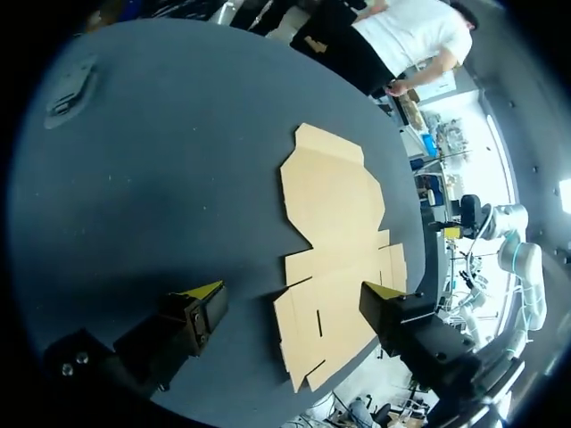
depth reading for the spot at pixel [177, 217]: 5.8 inches
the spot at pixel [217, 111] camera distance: 7.1 inches
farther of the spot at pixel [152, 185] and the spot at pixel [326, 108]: The spot at pixel [326, 108]
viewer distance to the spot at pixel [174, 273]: 5.4 inches
